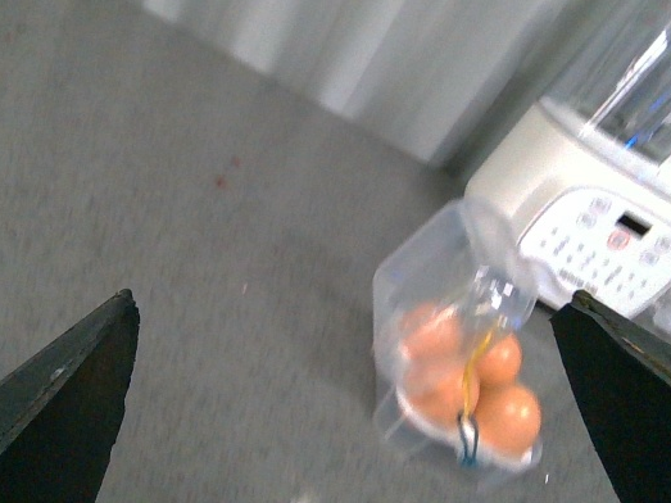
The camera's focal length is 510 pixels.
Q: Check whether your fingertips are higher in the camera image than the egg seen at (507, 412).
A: yes
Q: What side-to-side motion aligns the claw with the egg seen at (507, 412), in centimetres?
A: right by 10.9 cm
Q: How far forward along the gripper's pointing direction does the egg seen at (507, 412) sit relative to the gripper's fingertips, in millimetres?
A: about 112 mm
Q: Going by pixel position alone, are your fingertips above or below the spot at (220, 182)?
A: below
